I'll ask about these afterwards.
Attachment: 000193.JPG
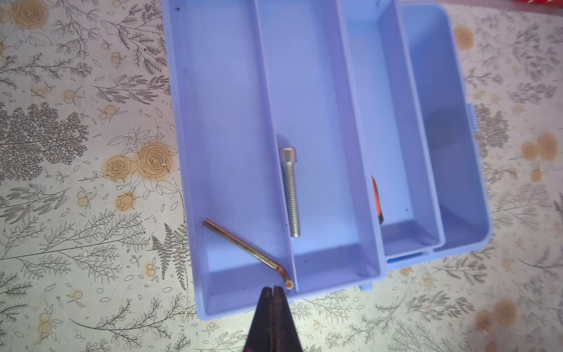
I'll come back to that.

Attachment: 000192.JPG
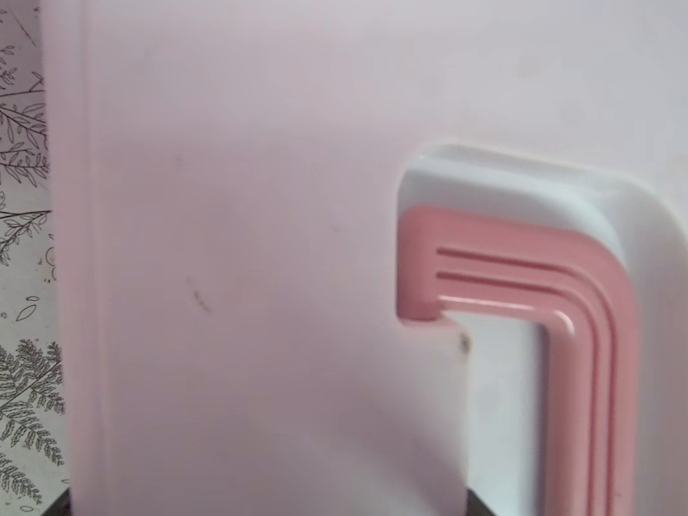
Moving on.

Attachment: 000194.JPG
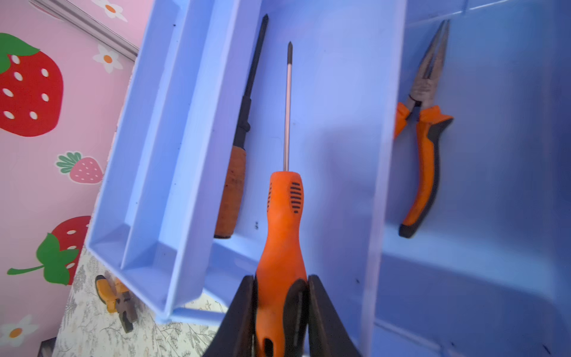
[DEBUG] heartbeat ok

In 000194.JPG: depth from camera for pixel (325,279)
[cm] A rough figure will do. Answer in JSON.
{"value_cm": 11}
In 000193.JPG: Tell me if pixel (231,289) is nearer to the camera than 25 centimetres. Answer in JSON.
{"value": true}
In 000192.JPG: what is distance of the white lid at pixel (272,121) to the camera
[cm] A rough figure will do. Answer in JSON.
{"value_cm": 7}
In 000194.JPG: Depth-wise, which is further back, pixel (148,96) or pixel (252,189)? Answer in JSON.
{"value": "pixel (148,96)"}
